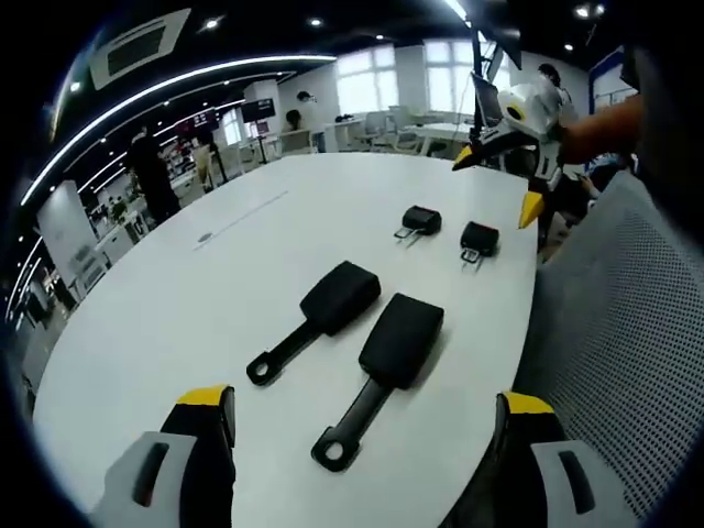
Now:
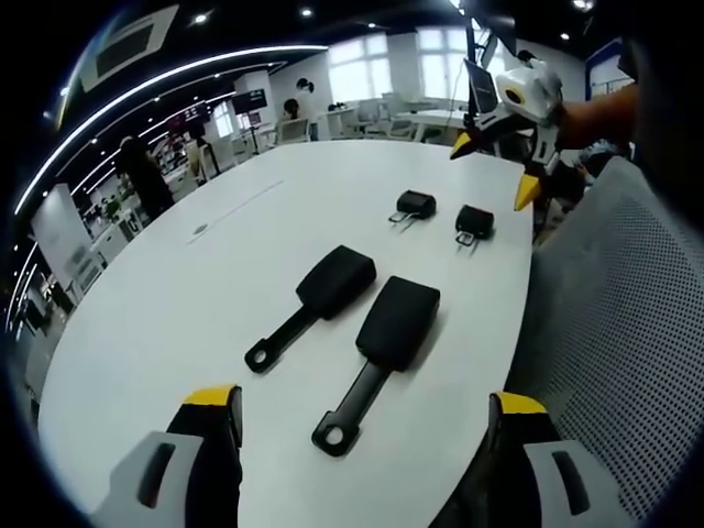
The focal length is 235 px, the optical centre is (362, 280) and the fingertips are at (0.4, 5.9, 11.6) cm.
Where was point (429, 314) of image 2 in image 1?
[433, 331]
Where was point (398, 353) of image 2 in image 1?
[401, 371]
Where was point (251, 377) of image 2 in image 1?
[252, 389]
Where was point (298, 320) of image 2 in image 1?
[301, 334]
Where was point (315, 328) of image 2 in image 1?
[318, 343]
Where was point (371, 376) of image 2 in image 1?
[373, 393]
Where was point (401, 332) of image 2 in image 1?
[404, 350]
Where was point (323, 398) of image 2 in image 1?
[324, 414]
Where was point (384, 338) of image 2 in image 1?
[387, 355]
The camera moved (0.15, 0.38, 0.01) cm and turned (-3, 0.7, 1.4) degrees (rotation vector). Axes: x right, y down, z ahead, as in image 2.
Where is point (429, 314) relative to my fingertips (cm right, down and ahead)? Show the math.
Same point in image 1: (433, 331)
Lens distortion: small
With the camera's turn undone = (433, 331) rotated by (3, -0.7, -1.4) degrees = (430, 316)
Parallax in y = 316 - 314 = 2 px, too small to triangulate
Depth ≈ 19.0 cm
Right of the camera ≈ 5.6 cm
Down from the camera ≈ 2.8 cm
Offset = (right, down, depth) - fingertips = (5.6, 2.8, 19.0) - (0.4, 5.9, 11.6) = (5.2, -3.1, 7.4) cm
Is that point where the fingertips would close? no
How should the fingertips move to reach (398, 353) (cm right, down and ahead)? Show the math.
Same point in image 1: (401, 371)
Lens distortion: small
With the camera's turn undone = (401, 371) rotated by (3, -0.7, -1.4) degrees = (399, 356)
Parallax in y = 356 - 353 = 3 px, too small to triangulate
Depth ≈ 17.4 cm
Right of the camera ≈ 2.8 cm
Down from the camera ≈ 5.6 cm
Offset = (right, down, depth) - fingertips = (2.8, 5.6, 17.4) - (0.4, 5.9, 11.6) = (2.4, -0.3, 5.8) cm
Is that point where the fingertips would close? no
